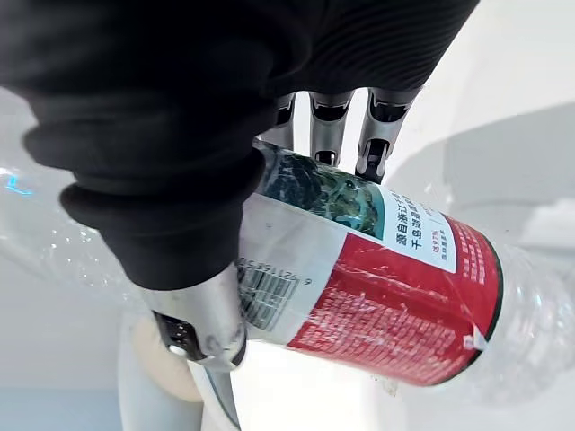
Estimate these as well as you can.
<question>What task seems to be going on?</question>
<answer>Grasping a bottle</answer>
<question>In this image, which is closer: the surface at (263, 88) or the surface at (233, 352)?</question>
<answer>The surface at (263, 88).</answer>
<question>Guess how far the label @ (377, 297) is from the lens.</question>
<answer>84mm.</answer>
<question>Compute the norm of the vector from the label @ (377, 297) to the surface at (182, 300).</question>
<answer>57mm.</answer>
<question>How far does the surface at (177, 312) lie from the point of view of this shot?</question>
<answer>71mm.</answer>
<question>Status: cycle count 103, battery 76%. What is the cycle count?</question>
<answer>103 cycles</answer>
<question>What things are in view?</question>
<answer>A black and silver robotic hand, a clear plastic bottle with a printed label, and a pale, blurry background are in view.</answer>
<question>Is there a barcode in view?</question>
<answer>Yes, there is a barcode in view.</answer>
